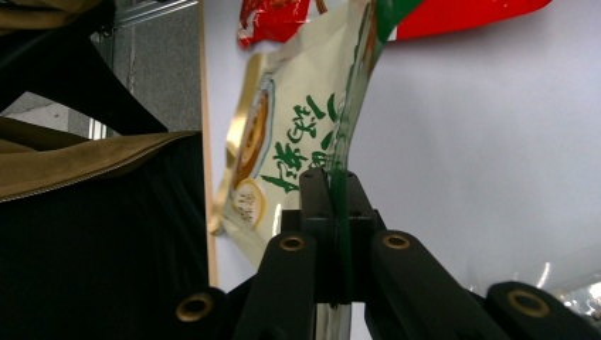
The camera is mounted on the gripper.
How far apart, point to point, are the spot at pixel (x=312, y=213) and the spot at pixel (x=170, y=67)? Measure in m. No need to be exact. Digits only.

1.20

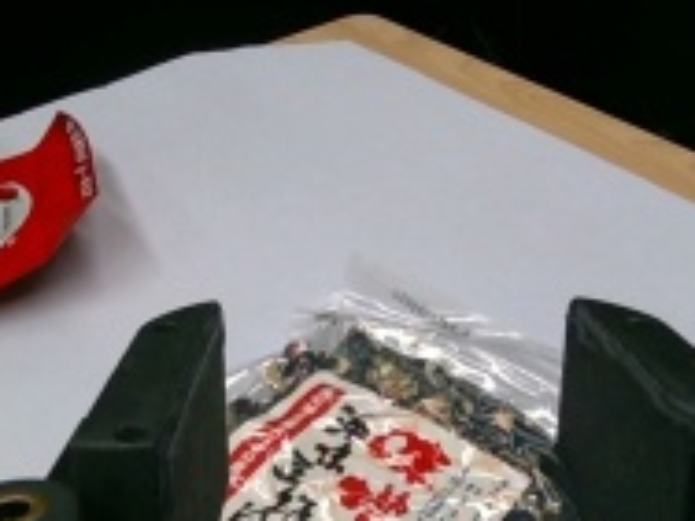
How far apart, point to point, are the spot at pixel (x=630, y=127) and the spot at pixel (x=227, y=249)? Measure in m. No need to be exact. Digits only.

0.29

